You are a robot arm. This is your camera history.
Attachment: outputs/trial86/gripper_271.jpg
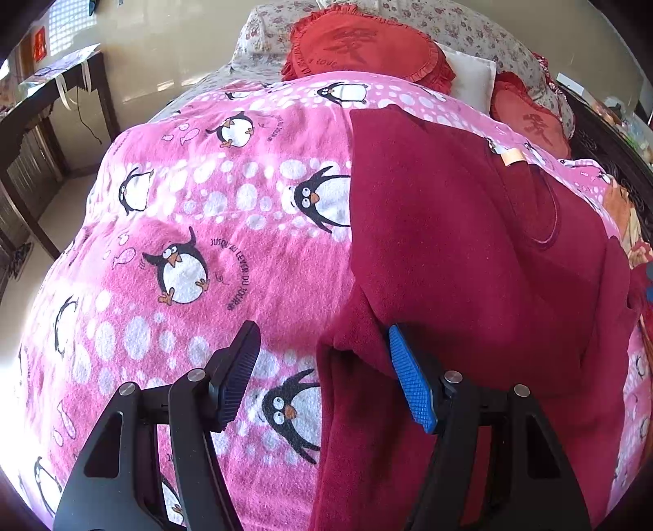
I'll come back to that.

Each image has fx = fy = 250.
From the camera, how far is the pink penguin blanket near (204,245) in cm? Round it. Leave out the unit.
15
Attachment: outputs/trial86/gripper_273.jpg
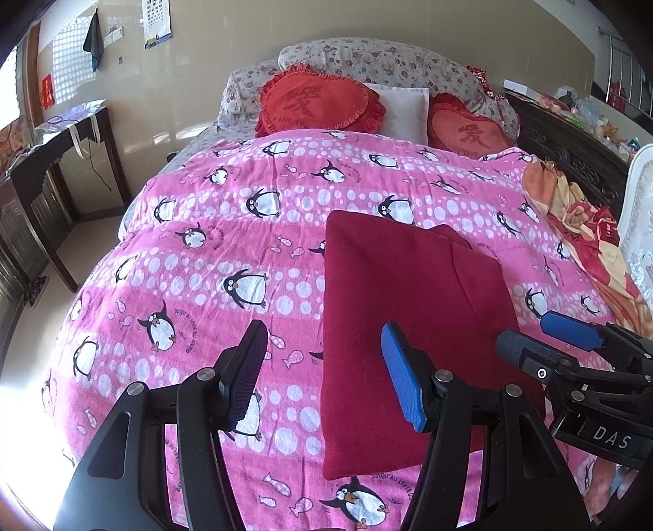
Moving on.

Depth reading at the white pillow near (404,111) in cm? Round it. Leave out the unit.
71
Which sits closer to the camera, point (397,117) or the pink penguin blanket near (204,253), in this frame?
pink penguin blanket near (204,253)
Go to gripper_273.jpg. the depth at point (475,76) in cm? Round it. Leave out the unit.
73
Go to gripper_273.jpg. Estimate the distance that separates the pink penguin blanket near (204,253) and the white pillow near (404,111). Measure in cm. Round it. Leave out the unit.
79
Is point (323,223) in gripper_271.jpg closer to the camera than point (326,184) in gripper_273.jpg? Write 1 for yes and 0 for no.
1
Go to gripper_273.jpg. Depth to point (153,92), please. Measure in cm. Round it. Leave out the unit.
90
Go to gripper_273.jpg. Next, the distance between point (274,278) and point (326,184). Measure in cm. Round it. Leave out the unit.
16
